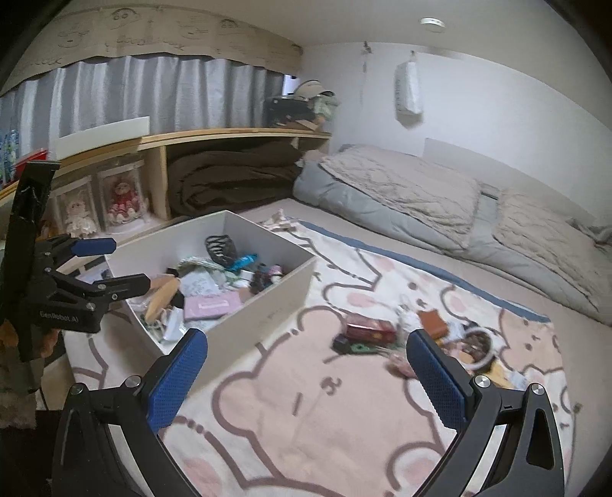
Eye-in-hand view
| closer: the point at (176,263) or the point at (197,395) | The point at (197,395) |
| the red box at (369,328) or the point at (398,233) nearer camera | The red box at (369,328) |
| sensor-to-white box at (267,306) distance | 34.0cm |
| measured depth of the point at (478,350) | 31.3cm |
